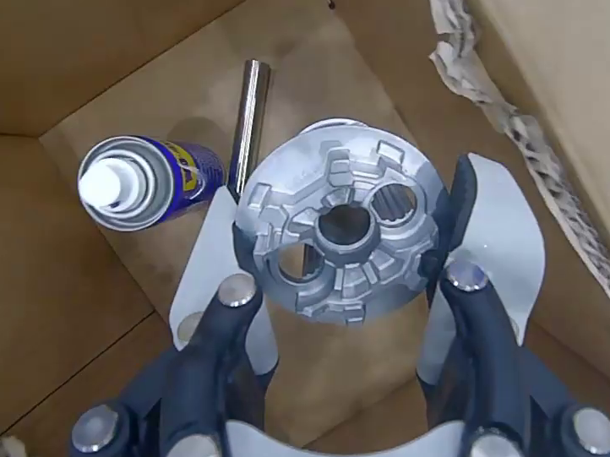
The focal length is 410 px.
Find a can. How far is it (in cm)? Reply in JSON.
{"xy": [133, 182], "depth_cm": 17.5}
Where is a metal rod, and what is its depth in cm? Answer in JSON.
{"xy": [258, 74], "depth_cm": 26.8}
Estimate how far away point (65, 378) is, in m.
0.201
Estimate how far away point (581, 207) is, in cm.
13.9
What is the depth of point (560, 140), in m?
0.132
